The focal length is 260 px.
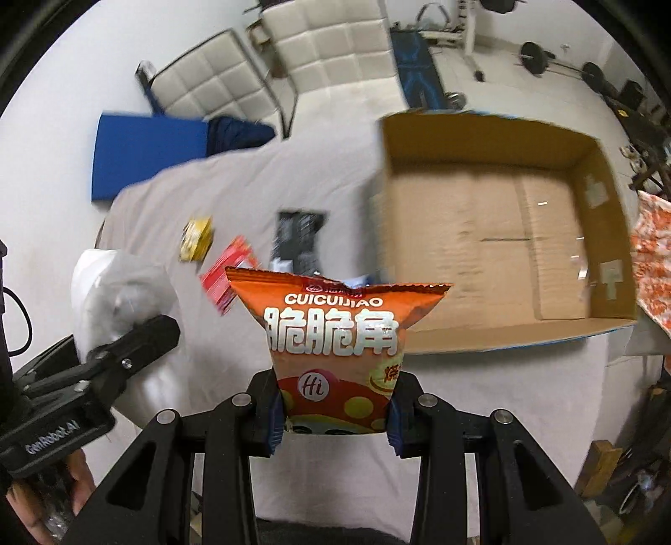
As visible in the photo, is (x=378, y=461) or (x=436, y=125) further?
(x=378, y=461)

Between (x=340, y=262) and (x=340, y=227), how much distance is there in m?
0.050

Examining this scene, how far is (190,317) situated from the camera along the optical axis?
0.397 metres

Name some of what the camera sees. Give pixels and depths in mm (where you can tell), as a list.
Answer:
- open carton (503, 234): 299 mm
- box (494, 330)
- table (482, 402): 277 mm
- orange snack bag (335, 335): 74 mm

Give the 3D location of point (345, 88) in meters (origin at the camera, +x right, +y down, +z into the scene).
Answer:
(0.038, -0.733, 0.766)

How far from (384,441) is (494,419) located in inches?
11.40

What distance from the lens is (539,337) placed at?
194 mm

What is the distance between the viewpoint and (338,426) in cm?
8.5

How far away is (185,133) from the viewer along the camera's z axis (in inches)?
26.29

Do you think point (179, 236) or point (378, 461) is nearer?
point (378, 461)

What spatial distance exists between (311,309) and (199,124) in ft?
3.216

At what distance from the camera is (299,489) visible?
309 mm

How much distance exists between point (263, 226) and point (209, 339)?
0.205 m

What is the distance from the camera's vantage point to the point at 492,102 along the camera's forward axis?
103.4cm

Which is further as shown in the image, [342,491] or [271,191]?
[271,191]

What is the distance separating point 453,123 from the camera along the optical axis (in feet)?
0.776

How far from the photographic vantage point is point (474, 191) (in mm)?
314

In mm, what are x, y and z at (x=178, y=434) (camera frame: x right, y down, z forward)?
(-48, 46, 59)
